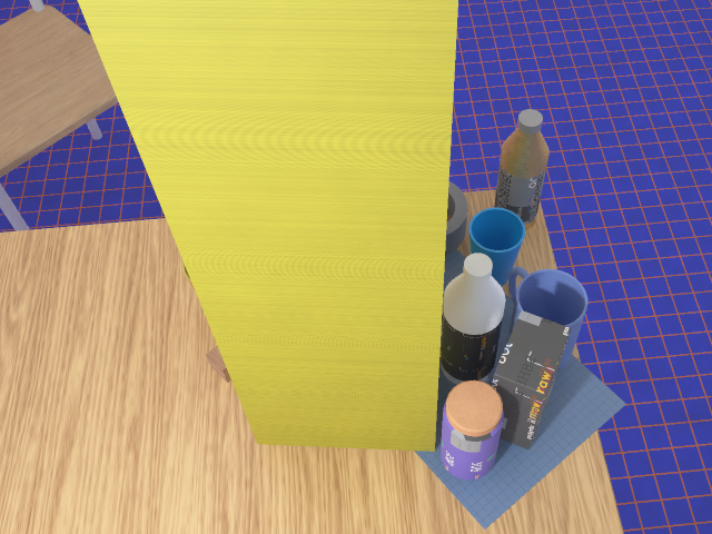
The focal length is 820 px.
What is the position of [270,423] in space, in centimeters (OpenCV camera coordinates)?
(-9.6, 17.7, 93.2)

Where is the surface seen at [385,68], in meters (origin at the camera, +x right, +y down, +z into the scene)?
(0.018, -0.118, 0.486)

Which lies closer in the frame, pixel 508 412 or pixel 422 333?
pixel 422 333

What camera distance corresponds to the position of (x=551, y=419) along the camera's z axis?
3.216 feet

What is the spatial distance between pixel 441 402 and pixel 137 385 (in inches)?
15.03

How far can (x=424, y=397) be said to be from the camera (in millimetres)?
849

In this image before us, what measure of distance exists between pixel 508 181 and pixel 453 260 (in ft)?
0.442

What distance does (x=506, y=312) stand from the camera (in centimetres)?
107.0

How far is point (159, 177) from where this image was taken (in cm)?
58.7

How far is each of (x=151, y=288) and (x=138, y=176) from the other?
4.329 ft

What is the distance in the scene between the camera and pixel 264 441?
0.977 metres

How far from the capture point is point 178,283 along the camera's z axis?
1129 millimetres

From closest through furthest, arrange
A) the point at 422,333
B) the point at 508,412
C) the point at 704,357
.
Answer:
1. the point at 422,333
2. the point at 508,412
3. the point at 704,357

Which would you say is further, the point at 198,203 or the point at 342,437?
the point at 342,437

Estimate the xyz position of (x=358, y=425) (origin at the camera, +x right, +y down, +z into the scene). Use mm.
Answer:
(3, 178, 920)

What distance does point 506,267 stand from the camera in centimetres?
104.6

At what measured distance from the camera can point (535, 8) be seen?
2.695m

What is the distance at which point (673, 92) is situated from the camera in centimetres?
243.9

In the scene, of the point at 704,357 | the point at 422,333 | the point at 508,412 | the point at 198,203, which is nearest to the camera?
the point at 198,203

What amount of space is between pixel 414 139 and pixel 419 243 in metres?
0.114

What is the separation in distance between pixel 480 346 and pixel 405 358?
174 millimetres

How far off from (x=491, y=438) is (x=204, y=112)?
48.8cm
